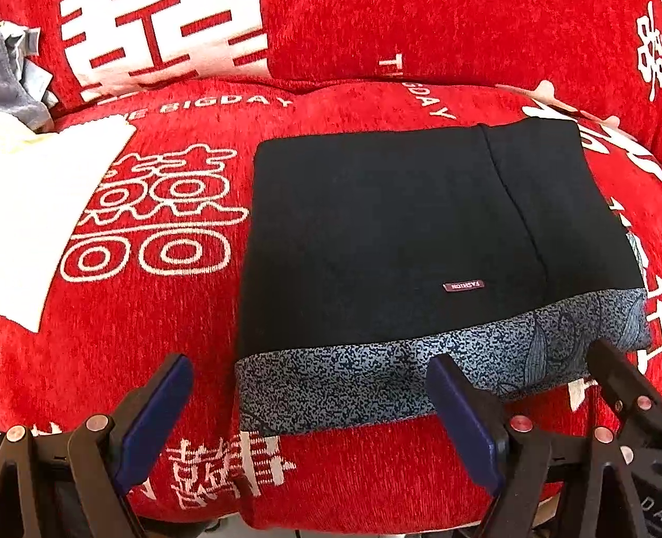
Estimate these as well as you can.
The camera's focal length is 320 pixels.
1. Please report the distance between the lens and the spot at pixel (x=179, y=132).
Relative to the camera, the spot at pixel (x=179, y=132) sits at a depth of 336 millimeters.
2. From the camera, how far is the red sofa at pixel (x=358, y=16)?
In this image, the depth of the red sofa at pixel (x=358, y=16) is roughly 337 millimeters.
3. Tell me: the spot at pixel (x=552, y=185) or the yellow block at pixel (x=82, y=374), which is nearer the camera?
There isn't a yellow block in this view.
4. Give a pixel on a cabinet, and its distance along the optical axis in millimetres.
This photo doesn't show any cabinet.
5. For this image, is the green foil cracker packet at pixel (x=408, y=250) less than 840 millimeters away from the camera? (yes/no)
I don't see any green foil cracker packet in this image.
